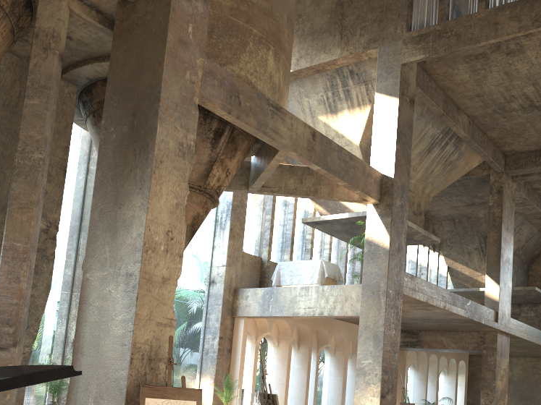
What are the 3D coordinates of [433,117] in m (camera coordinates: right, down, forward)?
(4.35, -2.24, 17.39)

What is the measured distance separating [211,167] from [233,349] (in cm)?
621

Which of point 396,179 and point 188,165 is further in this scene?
point 396,179

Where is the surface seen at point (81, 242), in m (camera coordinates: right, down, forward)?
(-3.88, 0.84, 13.26)

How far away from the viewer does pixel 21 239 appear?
7.79m

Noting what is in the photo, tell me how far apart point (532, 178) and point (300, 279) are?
9.15 metres

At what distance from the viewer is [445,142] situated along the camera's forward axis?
1835 cm

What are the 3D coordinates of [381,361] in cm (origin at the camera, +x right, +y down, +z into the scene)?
(224, 321, 1252)

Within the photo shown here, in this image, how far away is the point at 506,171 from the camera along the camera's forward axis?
19.8m

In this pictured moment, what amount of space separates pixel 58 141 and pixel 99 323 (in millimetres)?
4332

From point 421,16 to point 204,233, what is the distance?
50.0 m

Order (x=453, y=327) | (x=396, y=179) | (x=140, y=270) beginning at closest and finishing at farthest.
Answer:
1. (x=140, y=270)
2. (x=396, y=179)
3. (x=453, y=327)

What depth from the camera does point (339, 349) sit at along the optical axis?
19386 mm

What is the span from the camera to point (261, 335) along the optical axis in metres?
16.5

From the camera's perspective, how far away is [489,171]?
66.1ft

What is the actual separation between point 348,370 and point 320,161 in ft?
34.1

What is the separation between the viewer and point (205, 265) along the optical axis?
2264 inches

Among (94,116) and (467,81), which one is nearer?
(94,116)

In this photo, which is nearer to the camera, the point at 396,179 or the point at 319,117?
the point at 396,179

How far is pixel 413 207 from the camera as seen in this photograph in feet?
60.4

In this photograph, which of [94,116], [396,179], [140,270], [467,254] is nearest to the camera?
[140,270]

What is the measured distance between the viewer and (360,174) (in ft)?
42.8

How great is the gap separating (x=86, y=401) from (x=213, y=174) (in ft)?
16.5
